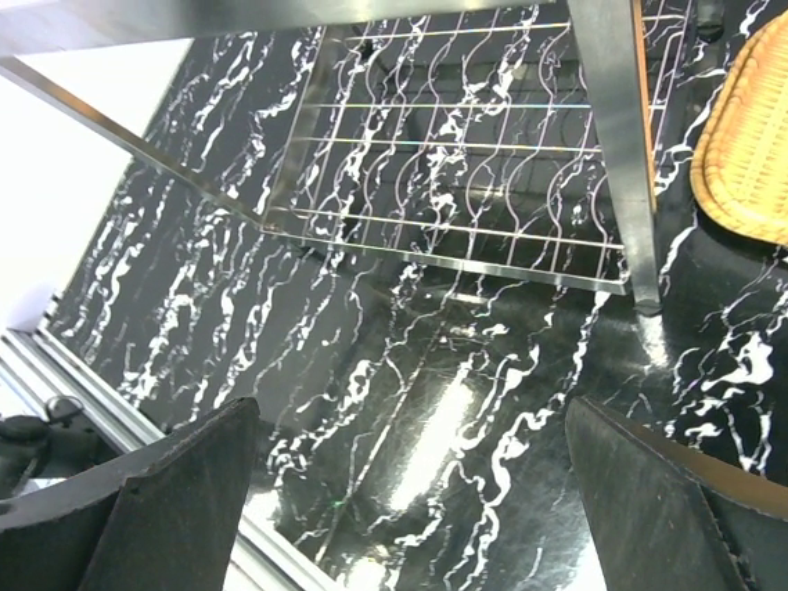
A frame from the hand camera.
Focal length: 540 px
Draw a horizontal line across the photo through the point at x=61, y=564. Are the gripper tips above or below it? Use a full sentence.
The gripper tips appear above the point at x=61, y=564 in the photo.
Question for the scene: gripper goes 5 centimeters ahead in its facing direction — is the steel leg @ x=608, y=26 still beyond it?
Yes
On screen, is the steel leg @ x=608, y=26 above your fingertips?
Yes.
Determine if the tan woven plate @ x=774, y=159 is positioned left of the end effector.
No
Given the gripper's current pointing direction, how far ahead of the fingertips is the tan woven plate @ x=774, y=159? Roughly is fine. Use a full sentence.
Moving straight along its axis, the tool tip reaches the level of the tan woven plate @ x=774, y=159 after 29 centimeters.
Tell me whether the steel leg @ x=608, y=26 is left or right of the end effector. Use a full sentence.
In this image, the steel leg @ x=608, y=26 sits on the gripper's right.
